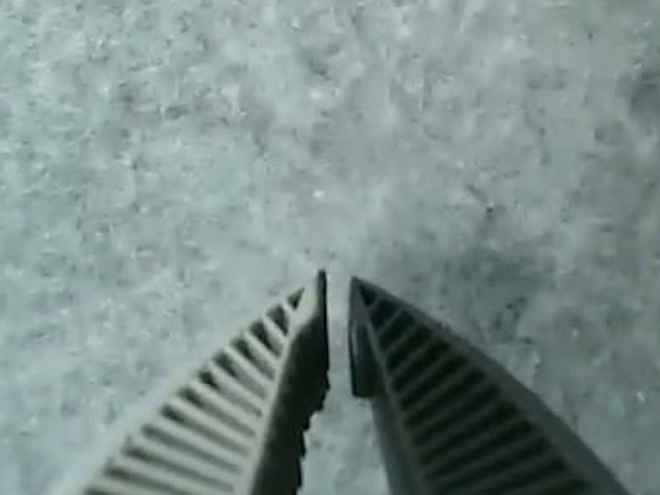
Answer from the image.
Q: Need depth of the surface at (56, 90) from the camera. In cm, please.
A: 17.8
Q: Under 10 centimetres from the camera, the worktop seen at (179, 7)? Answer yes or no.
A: no
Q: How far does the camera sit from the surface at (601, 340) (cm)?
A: 14.7
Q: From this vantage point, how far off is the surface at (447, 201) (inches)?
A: 6.2
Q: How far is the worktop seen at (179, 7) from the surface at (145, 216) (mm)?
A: 48
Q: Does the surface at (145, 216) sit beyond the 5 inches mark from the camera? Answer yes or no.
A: yes
